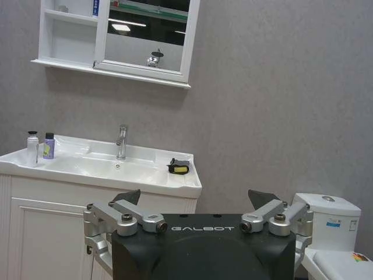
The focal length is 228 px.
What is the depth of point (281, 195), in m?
1.382
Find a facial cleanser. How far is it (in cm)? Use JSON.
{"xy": [32, 148], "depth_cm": 91.7}
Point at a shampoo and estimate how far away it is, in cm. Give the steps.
Pixel: (49, 146)
Endpoints: (48, 159), (51, 133)
Apparent size = √((51 - 48)² + (159 - 133)²) = 26 px
Physical size ≈ 12.8 cm
Distance = focal length · physical size / apparent size = 228 · 12.8 / 26 = 112.2 cm
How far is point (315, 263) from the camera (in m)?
1.173
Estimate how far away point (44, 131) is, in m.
1.285
